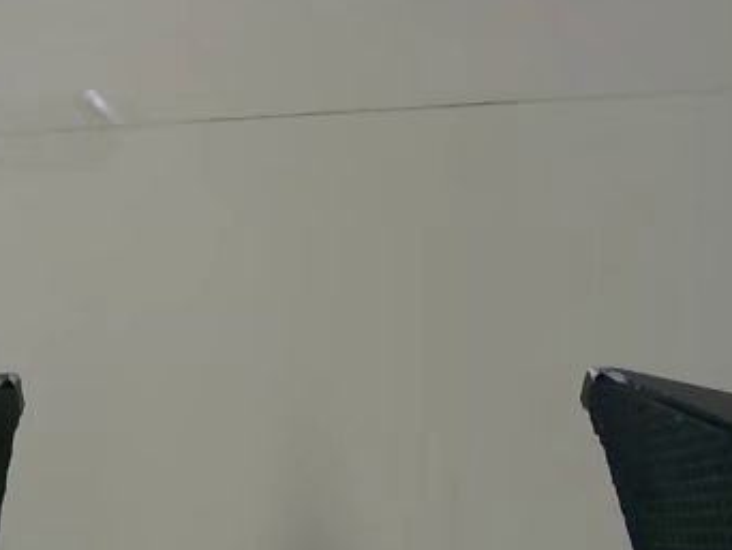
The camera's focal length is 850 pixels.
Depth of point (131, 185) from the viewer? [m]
0.275 meters
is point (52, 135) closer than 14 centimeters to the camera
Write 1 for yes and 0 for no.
0
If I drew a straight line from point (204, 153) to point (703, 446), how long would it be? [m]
0.228 meters
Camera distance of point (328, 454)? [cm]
20.0 centimeters
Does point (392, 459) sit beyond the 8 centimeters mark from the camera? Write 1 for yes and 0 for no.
1
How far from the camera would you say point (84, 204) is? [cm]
26.9 centimeters
